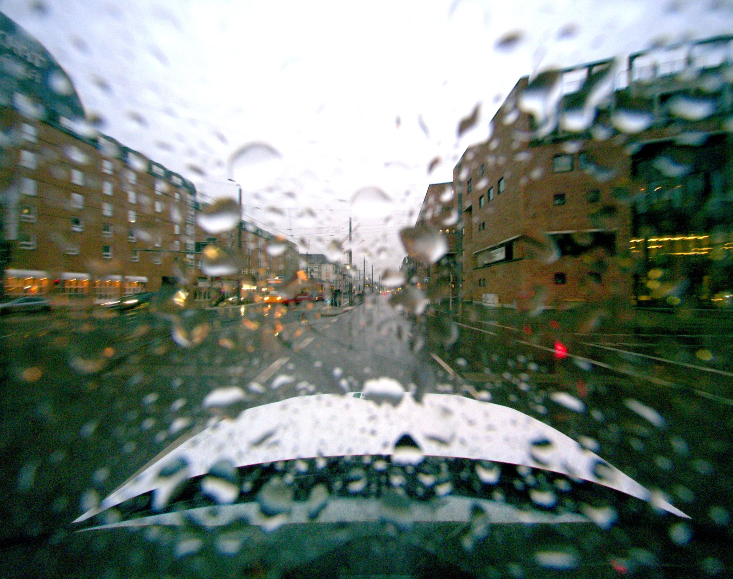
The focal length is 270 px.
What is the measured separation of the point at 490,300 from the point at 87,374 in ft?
100

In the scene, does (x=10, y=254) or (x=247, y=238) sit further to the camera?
(x=247, y=238)

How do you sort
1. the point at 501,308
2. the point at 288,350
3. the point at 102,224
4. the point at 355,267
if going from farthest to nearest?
1. the point at 102,224
2. the point at 501,308
3. the point at 355,267
4. the point at 288,350

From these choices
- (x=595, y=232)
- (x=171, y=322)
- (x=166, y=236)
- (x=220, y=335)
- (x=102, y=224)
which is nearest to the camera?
(x=220, y=335)

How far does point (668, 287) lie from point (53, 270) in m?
58.0

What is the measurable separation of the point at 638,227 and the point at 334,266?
79.0 ft

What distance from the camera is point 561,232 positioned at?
22.9m

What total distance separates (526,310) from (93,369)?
2639 cm

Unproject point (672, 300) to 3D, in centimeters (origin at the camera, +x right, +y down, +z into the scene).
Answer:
(2233, 96, 2034)

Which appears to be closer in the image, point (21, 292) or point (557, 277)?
point (557, 277)

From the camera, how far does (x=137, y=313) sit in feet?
64.9

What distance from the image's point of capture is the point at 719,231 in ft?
61.3

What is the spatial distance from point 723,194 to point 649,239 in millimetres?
4482

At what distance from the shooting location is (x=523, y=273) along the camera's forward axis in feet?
78.0

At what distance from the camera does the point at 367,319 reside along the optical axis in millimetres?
17965

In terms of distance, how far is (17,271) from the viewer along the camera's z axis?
89.0 ft

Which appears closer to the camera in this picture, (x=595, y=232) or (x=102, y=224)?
(x=595, y=232)

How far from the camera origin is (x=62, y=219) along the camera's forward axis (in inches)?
1219

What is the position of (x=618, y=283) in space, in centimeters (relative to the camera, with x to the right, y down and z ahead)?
(1952, -31, 2173)

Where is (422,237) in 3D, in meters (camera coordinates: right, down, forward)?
(12.47, -12.25, 67.68)

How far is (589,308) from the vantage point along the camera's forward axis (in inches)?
876

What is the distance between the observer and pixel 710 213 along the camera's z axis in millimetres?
19079

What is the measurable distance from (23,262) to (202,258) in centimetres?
2672
